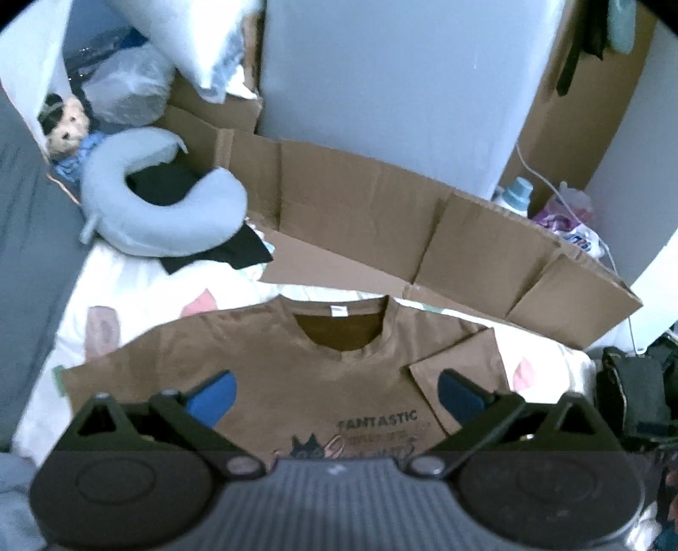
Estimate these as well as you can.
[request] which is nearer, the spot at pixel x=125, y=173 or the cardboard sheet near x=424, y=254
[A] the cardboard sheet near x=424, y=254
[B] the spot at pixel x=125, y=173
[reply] [B]
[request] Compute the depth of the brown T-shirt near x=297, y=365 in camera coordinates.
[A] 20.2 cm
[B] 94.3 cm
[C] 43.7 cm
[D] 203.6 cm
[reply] [C]
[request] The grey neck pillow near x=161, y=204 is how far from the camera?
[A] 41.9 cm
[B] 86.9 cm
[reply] [A]
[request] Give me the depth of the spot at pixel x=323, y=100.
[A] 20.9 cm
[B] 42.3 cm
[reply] [B]
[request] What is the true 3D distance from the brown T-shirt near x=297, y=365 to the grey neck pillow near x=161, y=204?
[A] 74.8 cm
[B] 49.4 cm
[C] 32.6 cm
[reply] [C]
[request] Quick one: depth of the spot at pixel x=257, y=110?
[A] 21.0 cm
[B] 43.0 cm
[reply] [B]
